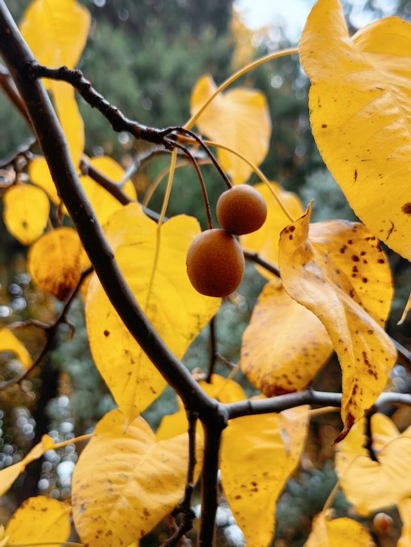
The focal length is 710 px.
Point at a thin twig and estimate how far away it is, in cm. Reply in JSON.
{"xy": [188, 485], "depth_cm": 15.8}
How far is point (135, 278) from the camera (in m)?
0.177
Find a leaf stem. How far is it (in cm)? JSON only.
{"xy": [236, 77], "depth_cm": 18.1}
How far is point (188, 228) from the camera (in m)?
0.185
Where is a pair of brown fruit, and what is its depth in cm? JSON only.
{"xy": [222, 245], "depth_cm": 16.2}
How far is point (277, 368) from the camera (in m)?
0.170
